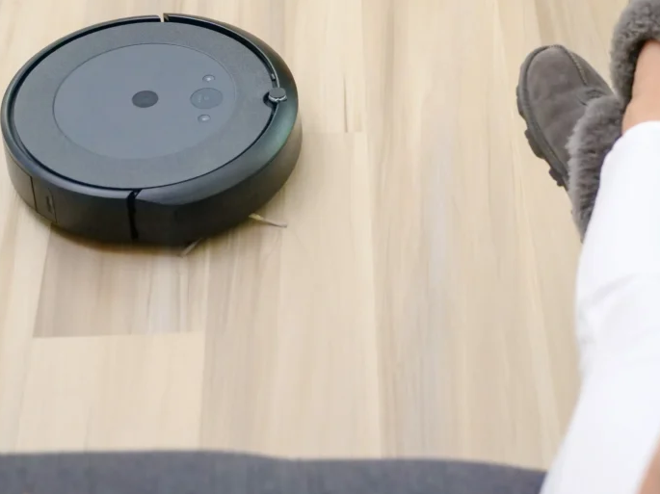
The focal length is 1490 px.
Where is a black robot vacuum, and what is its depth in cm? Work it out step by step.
Pixel: (149, 130)
Edge pixels: (5, 140), (298, 118)
Size in the image = √((298 - 5)² + (140 - 118)²) = 294 px
True size ≈ 31.8 cm
Distance = focal length · true size / size in the image = 1490 · 31.8 / 294 = 161.2 cm
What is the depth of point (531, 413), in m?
1.510
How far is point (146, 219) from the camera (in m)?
1.555
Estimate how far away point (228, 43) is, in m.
1.712
